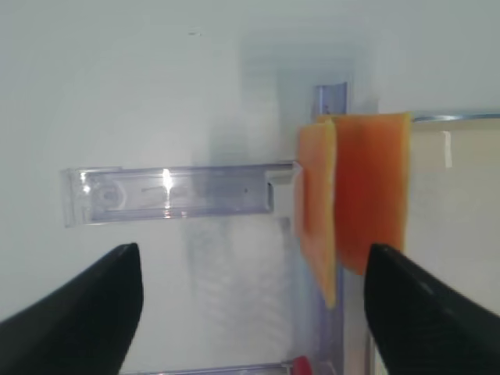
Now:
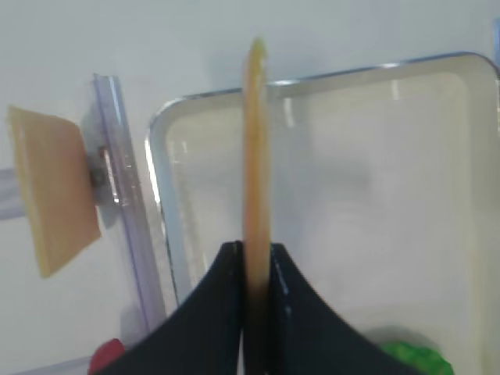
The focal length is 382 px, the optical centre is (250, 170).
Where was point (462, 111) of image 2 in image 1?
out of view
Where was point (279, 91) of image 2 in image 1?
out of view
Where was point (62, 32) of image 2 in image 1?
[296, 34]
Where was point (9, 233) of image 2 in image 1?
[206, 228]
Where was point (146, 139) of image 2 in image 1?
hidden
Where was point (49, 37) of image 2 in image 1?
[282, 38]
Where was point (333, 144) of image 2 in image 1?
out of view
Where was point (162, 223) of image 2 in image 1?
hidden
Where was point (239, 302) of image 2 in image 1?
on the gripper
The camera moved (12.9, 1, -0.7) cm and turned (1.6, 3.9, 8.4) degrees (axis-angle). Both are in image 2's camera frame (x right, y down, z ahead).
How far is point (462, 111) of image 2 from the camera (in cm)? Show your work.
Same point in image 1: out of view, so can't triangulate
Depth ~ 30.1 cm
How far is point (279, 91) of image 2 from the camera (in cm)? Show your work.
Same point in image 1: out of view, so can't triangulate
Depth ~ 28.2 cm
